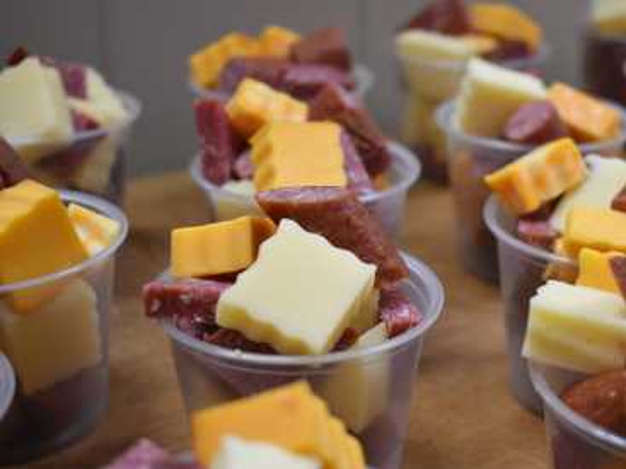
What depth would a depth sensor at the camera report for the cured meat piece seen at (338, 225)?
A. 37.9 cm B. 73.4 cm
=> A
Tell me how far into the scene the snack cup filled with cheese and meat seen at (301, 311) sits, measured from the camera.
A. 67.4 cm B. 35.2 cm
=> B
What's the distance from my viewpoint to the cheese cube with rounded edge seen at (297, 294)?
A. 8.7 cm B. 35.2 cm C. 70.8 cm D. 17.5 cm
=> B
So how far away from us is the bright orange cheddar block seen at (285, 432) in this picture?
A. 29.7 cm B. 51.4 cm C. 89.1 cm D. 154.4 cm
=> A
